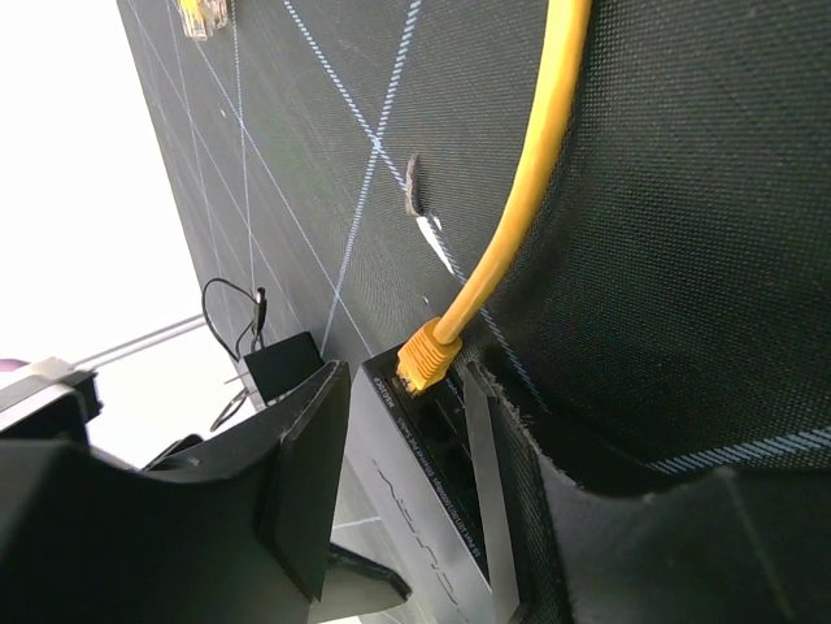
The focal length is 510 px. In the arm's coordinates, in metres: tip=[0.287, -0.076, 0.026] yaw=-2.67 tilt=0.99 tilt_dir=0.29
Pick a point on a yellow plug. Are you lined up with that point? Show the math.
Yellow plug: pixel (426, 354)
Going straight down, the gripper lands at: (408, 372)
Offset right in the picture ~ 0.004 m
Offset up in the picture ~ 0.010 m
Picture right, in the arm's axes = (cos(yaw), sin(yaw)) = (cos(-2.67), sin(-2.67)) = (-0.891, -0.454)
Picture up, in the arm's axes = (-sin(yaw), cos(yaw)) = (0.454, -0.891)
Move = offset right * picture right + offset up * picture up = 0.004 * (-0.891, -0.454) + 0.010 * (0.454, -0.891) = (0.001, -0.011) m
Goal = tip + move = (0.287, -0.076) + (0.001, -0.011) = (0.288, -0.087) m
Length of the move = sqrt(0.001**2 + (-0.011)**2) = 0.011 m
Lined up (within 0.02 m)? 0.011 < 0.02, so yes
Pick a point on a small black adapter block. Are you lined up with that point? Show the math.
Small black adapter block: pixel (279, 364)
Going straight down, the gripper lands at: (408, 372)
Offset right in the picture ~ -0.139 m
Offset up in the picture ~ -0.118 m
Picture right, in the arm's axes = (cos(yaw), sin(yaw)) = (cos(-2.67), sin(-2.67)) = (-0.891, -0.454)
Picture up, in the arm's axes = (-sin(yaw), cos(yaw)) = (0.454, -0.891)
Move = offset right * picture right + offset up * picture up = -0.139 * (-0.891, -0.454) + (-0.118) * (0.454, -0.891) = (0.070, 0.168) m
Goal = tip + move = (0.287, -0.076) + (0.070, 0.168) = (0.357, 0.092) m
Length of the move = sqrt(0.070**2 + 0.168**2) = 0.182 m
Lined up (within 0.02 m)? 0.182 >= 0.02, so no
